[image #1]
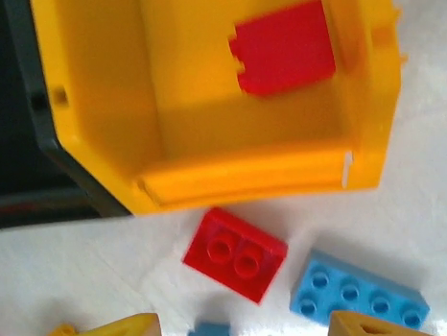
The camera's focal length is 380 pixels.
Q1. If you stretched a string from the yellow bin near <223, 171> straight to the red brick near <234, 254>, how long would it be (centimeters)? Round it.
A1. 5 cm

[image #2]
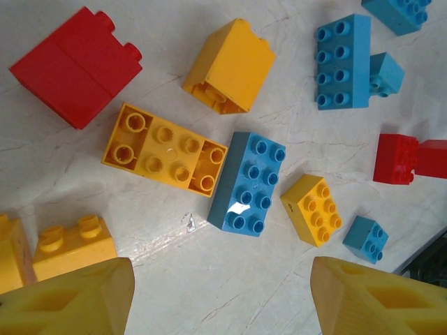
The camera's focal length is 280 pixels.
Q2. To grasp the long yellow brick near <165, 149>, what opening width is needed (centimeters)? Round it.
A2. 3 cm

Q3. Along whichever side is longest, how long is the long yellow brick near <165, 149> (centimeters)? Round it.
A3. 6 cm

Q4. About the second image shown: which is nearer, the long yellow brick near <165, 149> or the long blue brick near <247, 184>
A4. The long yellow brick

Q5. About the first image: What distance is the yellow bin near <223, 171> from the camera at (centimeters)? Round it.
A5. 17 cm

